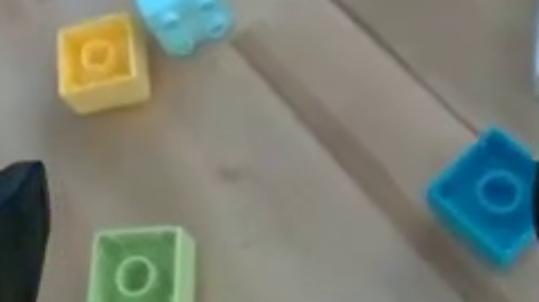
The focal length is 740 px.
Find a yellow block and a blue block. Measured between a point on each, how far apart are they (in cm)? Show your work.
Yellow block: at (100, 61), depth ≈ 29.8 cm
Blue block: at (488, 197), depth ≈ 23.3 cm
Difference across the image ≈ 14.2 cm
Depth difference = 29.8 - 23.3 = 6.5 cm
Total distance = √(difference across the image² + depth difference²) = √(14.2² + 6.5²) = 15.6 cm
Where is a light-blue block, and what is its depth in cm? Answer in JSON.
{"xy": [179, 5], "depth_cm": 28.7}
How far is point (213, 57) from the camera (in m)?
0.31
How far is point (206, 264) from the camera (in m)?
0.26
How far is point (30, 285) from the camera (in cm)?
9.7
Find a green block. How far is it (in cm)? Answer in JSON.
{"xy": [140, 280], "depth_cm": 25.2}
